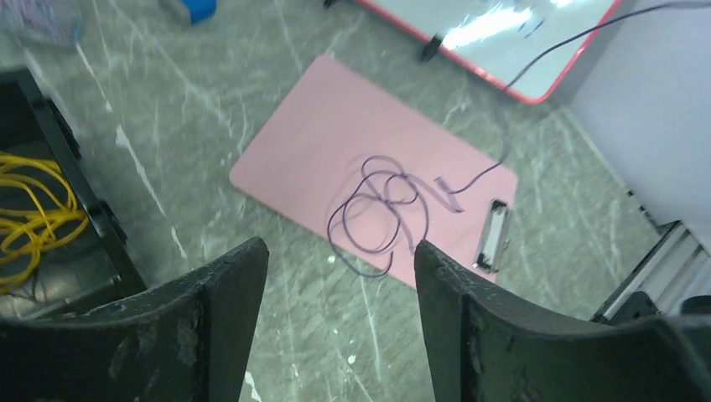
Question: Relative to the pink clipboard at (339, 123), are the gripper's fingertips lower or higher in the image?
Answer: Lower

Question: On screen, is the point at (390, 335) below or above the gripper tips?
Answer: Below

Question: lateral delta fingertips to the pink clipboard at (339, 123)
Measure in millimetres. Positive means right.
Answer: -15

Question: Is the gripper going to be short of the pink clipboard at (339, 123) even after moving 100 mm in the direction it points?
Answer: Yes

